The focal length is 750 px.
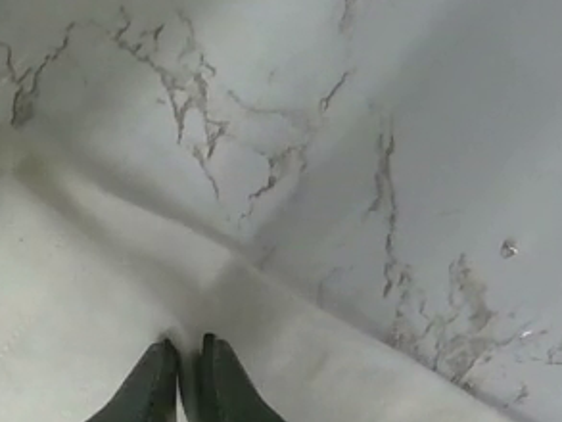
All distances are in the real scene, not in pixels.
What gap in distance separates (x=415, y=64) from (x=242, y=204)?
0.134ft

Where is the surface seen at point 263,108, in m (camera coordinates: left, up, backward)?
(0.004, 0.019, -0.144)

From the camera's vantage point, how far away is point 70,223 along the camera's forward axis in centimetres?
14.5

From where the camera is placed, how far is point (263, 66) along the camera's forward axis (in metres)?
0.142

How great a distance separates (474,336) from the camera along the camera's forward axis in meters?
0.154

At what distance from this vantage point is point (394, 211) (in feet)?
0.488

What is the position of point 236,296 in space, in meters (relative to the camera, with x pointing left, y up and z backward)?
(0.009, -0.017, -0.150)

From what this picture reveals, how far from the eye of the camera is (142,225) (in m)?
0.146

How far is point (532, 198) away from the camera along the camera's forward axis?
150 millimetres

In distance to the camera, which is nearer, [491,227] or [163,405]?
[163,405]

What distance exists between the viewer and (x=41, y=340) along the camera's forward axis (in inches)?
5.88

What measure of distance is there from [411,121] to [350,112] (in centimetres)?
1.2

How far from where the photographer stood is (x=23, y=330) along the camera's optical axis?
0.488 feet

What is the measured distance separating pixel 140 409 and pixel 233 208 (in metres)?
0.054

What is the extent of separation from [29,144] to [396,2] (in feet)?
0.240

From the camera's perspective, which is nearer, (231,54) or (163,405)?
(163,405)

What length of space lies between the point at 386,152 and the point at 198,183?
1.42 inches

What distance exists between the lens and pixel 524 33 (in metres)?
0.144

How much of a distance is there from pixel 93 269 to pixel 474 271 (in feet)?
0.247

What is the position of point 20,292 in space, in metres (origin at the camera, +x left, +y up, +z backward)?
(0.053, -0.016, -0.147)
